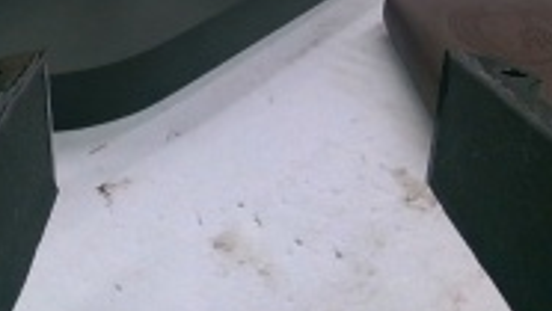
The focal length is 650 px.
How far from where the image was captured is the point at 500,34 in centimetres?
28.6

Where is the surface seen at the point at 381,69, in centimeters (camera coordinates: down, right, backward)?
(-4.1, 4.8, -30.7)

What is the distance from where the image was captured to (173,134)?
26.5cm

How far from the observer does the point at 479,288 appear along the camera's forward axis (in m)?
0.22

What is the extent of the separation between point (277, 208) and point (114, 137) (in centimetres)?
7.5

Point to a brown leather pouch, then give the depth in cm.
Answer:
(538, 48), 27.9 cm

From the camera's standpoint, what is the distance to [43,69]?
105 mm

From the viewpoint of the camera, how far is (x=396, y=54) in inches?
12.47

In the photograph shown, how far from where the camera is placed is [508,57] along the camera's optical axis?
0.27m

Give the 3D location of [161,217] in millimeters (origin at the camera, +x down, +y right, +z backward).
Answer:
(22, -42, -233)

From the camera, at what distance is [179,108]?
277 mm

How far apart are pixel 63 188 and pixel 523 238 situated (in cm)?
18.7

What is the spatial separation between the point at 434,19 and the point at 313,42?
58 millimetres

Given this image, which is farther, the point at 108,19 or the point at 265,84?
the point at 108,19

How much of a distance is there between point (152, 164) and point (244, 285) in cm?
6.5

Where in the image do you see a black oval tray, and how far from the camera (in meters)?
(4, 37), 0.307 meters

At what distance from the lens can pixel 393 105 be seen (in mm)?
288

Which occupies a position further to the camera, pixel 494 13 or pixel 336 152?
pixel 494 13

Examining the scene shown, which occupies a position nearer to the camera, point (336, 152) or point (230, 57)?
point (336, 152)
